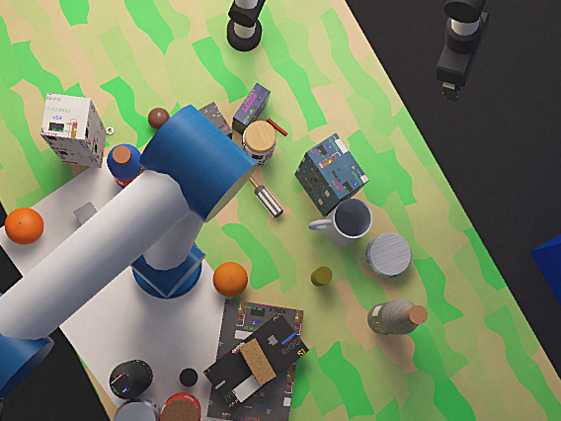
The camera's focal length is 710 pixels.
From where the picture was taken, the mug at (347,221) is about 4.5 feet away.
The box at (251,108) lies at a distance from the mug at (347,221) of about 0.9 feet.
Between the surface at (287,330) and the can at (388,255), the distance is 0.8 feet.
From the lens, the can at (388,255) is about 4.4 feet away.
In this image, the depth of the jar at (259,141) is roughly 4.2 feet.
Ranking the box at (251,108) and the surface at (181,230) by depth, the farther comes out as the box at (251,108).
